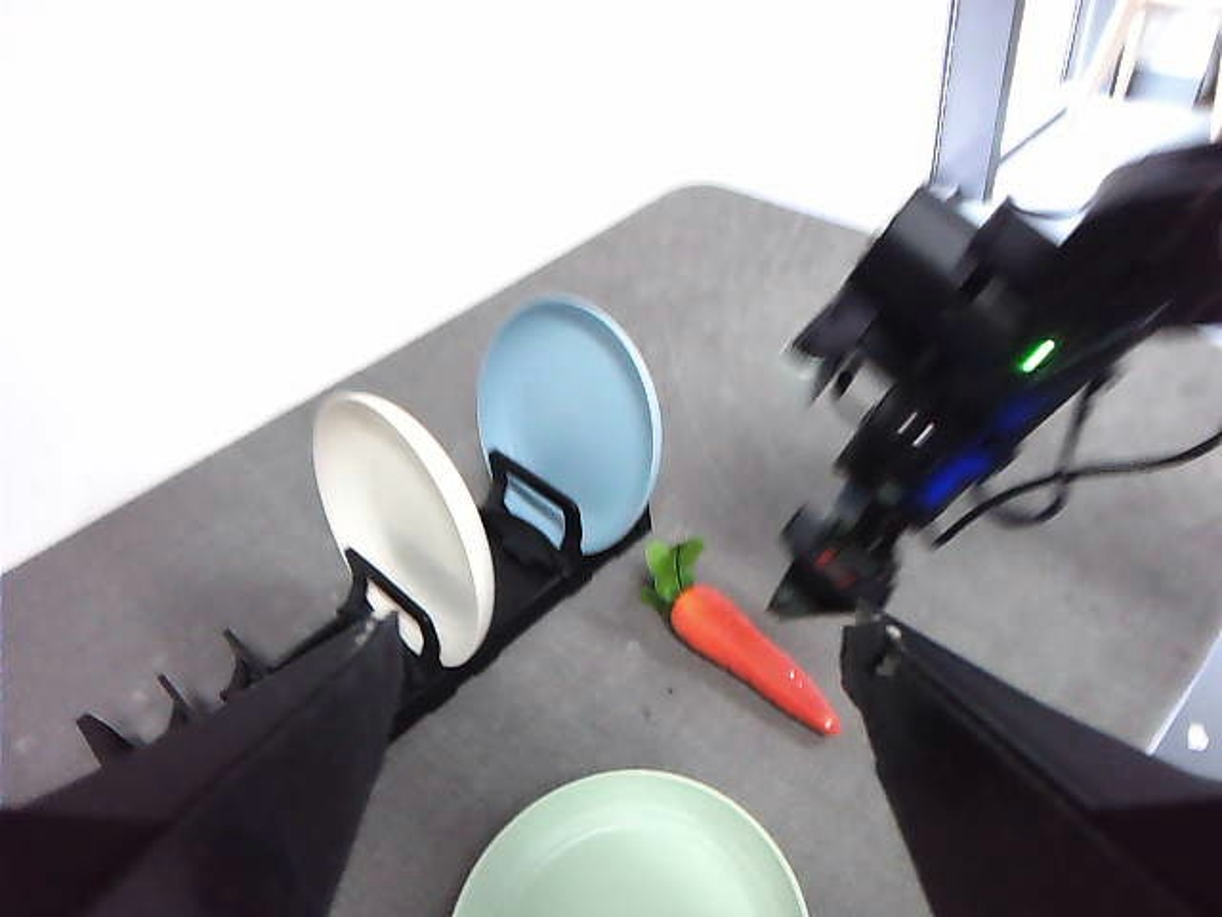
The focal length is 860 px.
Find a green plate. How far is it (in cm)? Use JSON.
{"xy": [629, 858], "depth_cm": 52.8}
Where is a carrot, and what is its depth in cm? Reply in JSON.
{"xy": [749, 654], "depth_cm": 60.7}
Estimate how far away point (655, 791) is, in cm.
54.2
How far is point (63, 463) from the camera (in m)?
0.776
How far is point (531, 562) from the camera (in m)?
0.704
